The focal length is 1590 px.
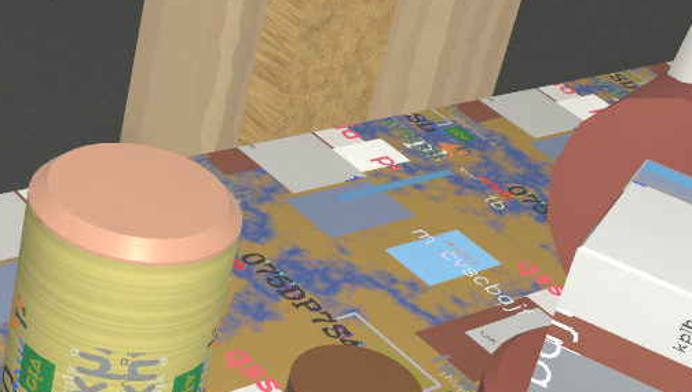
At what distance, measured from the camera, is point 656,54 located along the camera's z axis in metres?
2.822

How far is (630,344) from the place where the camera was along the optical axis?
379 mm

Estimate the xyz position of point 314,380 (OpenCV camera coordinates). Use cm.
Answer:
(-0.9, 5.4, 46.3)

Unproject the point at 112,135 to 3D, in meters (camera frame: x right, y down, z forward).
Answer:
(-0.311, -0.081, 2.124)

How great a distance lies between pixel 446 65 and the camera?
2286mm

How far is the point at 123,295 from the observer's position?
377mm

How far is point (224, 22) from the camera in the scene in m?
1.951

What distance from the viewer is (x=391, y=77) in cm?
221.9

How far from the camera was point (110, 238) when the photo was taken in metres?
0.373

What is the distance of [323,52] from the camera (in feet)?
6.396

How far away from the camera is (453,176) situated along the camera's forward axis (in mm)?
729
